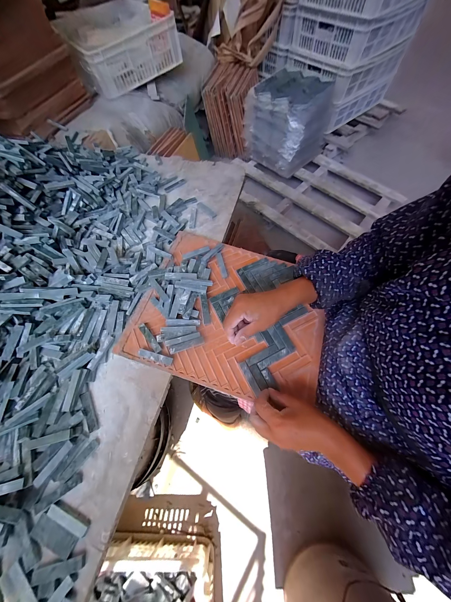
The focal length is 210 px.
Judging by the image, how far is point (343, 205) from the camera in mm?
1025

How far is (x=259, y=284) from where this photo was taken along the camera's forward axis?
43.1 centimetres

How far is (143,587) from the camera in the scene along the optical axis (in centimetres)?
51.3

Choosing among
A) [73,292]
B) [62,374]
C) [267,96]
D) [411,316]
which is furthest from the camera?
[267,96]

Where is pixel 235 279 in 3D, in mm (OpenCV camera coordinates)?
(21, -46, 436)

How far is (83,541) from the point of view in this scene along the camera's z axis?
27.1 cm

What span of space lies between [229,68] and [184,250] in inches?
62.33

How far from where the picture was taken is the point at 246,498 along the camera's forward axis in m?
0.648

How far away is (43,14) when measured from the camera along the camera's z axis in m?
0.657

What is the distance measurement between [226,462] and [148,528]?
27.6cm

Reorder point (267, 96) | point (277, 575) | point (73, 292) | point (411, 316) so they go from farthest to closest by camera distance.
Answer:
point (267, 96) > point (277, 575) > point (73, 292) > point (411, 316)

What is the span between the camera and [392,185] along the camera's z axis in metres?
1.887

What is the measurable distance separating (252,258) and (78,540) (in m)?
0.515

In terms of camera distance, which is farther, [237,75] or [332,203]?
[237,75]

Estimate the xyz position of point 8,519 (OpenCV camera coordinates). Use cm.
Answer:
(-27.3, 27.4, 26.0)

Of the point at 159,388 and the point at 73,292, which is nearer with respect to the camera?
the point at 159,388

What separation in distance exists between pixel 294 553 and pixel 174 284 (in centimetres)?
79.9

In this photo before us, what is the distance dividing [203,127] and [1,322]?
1.525 meters

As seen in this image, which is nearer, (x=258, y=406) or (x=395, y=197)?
(x=258, y=406)

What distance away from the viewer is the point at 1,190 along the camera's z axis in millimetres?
414

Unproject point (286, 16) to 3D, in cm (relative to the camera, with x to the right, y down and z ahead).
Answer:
(31.6, -147.3, 107.1)

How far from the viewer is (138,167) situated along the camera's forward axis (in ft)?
1.883

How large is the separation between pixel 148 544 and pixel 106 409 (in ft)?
1.761
